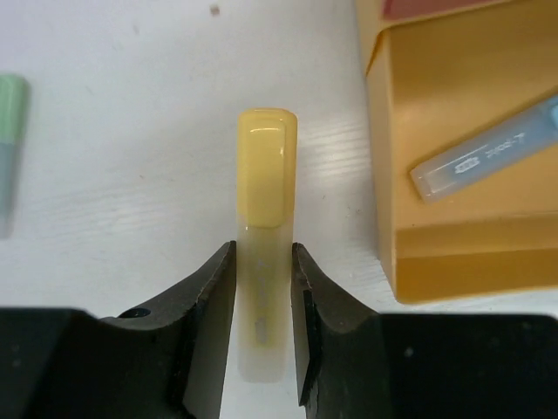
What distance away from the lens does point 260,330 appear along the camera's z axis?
153 mm

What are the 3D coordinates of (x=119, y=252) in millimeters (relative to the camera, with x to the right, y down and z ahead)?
(-113, 27, 241)

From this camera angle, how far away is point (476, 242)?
20.3cm

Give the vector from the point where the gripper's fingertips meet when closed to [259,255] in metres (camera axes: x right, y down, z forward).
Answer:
(-0.002, 0.001, -0.002)

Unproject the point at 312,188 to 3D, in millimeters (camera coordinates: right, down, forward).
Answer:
(21, -16, 217)

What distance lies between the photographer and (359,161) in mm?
212

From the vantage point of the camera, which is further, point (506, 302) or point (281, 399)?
point (281, 399)

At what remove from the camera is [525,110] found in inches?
7.33

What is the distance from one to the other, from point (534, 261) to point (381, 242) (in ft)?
0.253

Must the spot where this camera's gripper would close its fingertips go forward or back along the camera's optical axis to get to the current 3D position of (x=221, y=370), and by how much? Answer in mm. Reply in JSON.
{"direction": "back", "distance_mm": 49}

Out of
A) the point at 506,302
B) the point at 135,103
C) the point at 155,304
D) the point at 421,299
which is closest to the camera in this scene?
the point at 155,304

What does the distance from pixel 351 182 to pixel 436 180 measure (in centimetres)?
4.9

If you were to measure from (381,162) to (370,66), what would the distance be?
0.052 metres

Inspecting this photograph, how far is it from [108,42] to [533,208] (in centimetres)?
28.9

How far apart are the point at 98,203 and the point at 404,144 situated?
209 mm

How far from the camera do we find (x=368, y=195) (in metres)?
0.213

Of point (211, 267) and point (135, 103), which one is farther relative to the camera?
point (135, 103)

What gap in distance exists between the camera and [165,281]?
9.35 inches

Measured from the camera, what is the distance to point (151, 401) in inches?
2.18

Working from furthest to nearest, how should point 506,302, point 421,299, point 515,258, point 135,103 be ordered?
point 135,103 → point 506,302 → point 515,258 → point 421,299

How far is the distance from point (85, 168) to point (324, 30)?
18.6cm

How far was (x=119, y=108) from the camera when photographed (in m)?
0.233

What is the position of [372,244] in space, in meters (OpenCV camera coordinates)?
(0.059, 0.019, 0.215)

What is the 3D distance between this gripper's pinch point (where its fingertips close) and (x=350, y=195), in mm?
87

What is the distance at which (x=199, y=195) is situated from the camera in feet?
0.751

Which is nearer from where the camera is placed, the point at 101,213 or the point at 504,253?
the point at 504,253

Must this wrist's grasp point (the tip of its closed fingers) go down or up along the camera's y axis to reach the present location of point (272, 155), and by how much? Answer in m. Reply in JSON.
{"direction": "up", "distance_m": 0.041}
